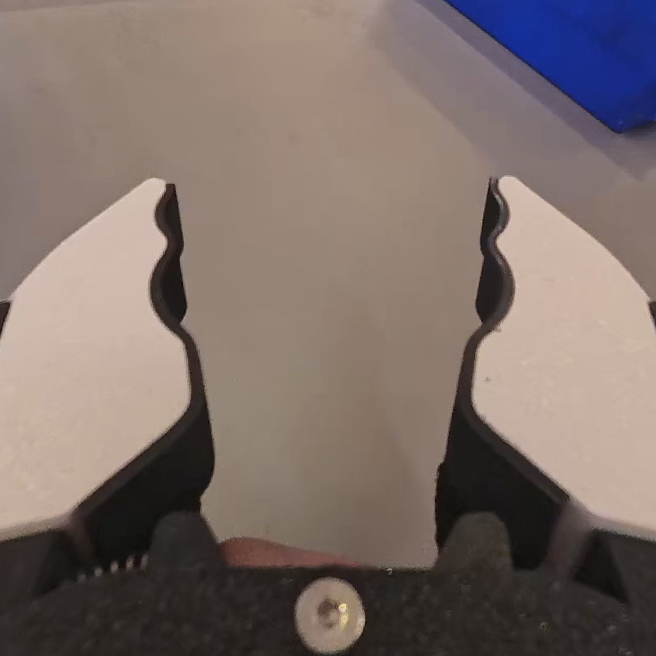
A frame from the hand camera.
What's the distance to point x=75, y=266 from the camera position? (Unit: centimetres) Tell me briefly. Relative to the camera, point x=75, y=266 sits at a depth of 9.7 cm.
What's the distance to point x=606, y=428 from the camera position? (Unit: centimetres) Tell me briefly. Relative to the camera, point x=606, y=428 sits at a depth of 7.2 cm.
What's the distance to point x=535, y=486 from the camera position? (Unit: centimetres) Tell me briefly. Relative to the camera, point x=535, y=486 sits at a depth of 6.8 cm.
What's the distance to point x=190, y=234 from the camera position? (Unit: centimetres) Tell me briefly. Relative to the camera, point x=190, y=234 sits at a depth of 26.4 cm.
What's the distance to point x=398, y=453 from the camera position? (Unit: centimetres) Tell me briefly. Relative to the camera, point x=398, y=453 sits at a depth of 22.8 cm.
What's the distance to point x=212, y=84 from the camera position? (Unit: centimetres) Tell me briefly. Relative to the camera, point x=212, y=84 sits at a depth of 33.1 cm.
